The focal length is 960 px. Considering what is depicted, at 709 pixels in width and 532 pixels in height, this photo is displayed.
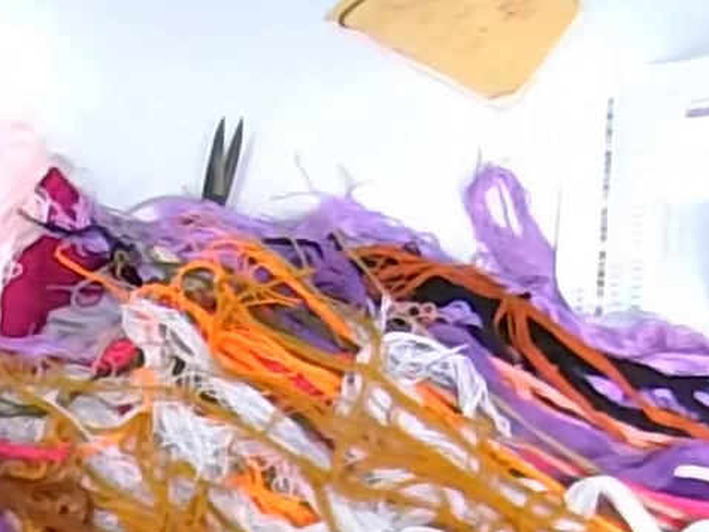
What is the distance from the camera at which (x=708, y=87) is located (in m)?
0.864

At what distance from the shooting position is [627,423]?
0.689 metres

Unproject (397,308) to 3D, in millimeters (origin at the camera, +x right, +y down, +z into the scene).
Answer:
(33, 32, 719)

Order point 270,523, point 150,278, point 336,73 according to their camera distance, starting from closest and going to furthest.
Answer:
point 270,523 < point 150,278 < point 336,73

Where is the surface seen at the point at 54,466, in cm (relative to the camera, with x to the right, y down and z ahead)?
(-20.8, 13.9, 68.5)

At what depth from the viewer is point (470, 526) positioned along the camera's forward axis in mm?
640

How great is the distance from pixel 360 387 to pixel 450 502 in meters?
0.101

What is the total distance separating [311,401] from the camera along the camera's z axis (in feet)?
2.256

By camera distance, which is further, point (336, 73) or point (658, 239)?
point (336, 73)

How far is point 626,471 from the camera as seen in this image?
0.672m

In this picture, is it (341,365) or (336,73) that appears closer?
(341,365)

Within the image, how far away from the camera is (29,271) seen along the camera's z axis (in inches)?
30.48

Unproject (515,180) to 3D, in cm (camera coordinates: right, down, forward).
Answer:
(14.2, -7.6, 84.1)

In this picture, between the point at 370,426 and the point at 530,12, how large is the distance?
0.475 meters

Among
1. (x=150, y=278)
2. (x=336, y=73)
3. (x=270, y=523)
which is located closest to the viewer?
(x=270, y=523)

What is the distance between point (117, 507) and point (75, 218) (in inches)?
10.11

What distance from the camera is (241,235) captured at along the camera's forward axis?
2.601ft

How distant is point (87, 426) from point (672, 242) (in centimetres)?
49.6

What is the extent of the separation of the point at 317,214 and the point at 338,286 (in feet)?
0.362

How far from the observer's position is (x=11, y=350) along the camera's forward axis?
0.736 metres

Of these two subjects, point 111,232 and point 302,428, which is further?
point 111,232

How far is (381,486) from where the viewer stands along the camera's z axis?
0.660 m

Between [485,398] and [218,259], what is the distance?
0.797ft
